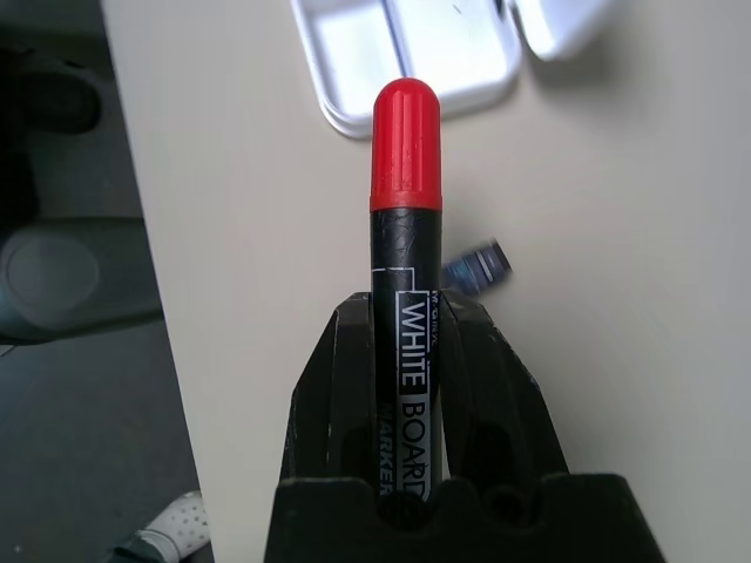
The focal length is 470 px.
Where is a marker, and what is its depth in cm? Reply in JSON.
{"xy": [405, 188], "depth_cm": 10.8}
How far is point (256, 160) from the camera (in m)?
0.21
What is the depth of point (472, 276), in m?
0.19
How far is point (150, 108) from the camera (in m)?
0.21
